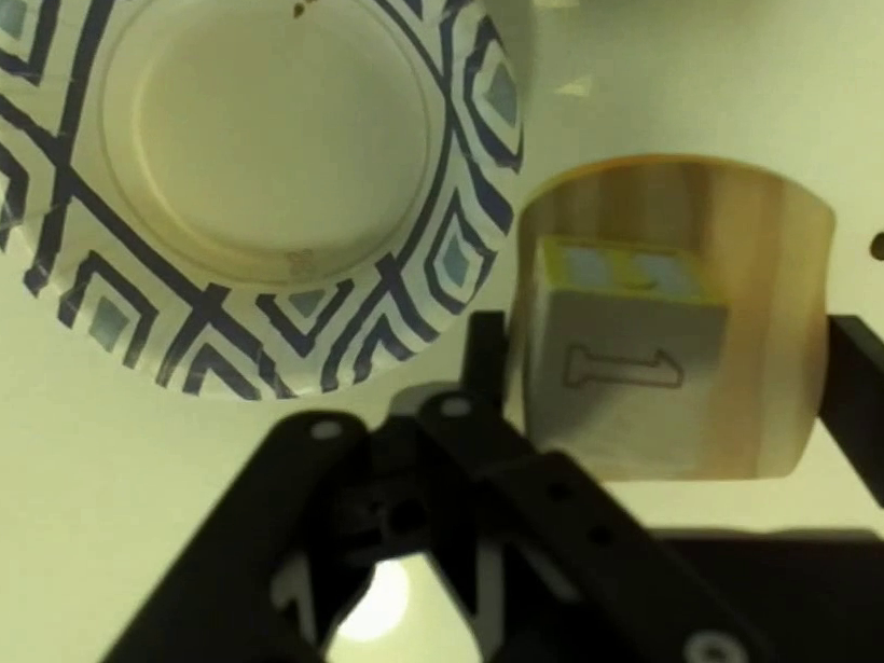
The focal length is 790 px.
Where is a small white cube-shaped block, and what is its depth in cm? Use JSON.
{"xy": [626, 311], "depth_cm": 13.3}
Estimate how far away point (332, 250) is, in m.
0.260
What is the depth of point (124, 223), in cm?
24.6
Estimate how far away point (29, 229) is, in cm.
21.9
